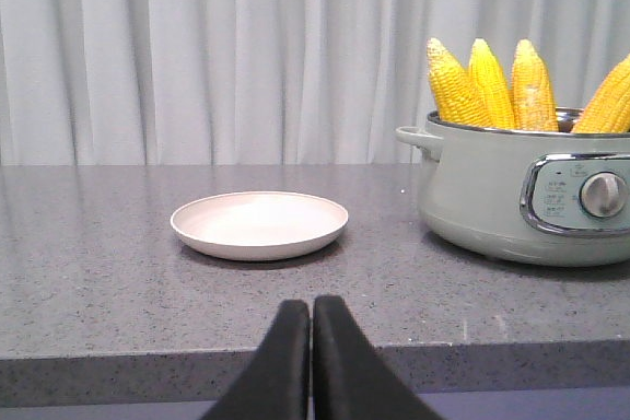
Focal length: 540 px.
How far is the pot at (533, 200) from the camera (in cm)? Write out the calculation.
Actual size ≈ 12.1 cm
Edge pixels: (533, 131), (533, 263)
Apparent size = 263 − 131 = 132 px
Distance from the camera = focal length × actual size / apparent size = 540 × 12.1 / 132 = 49.5 cm
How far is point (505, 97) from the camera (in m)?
0.636
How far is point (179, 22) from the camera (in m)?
0.917
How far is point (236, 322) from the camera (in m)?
0.425
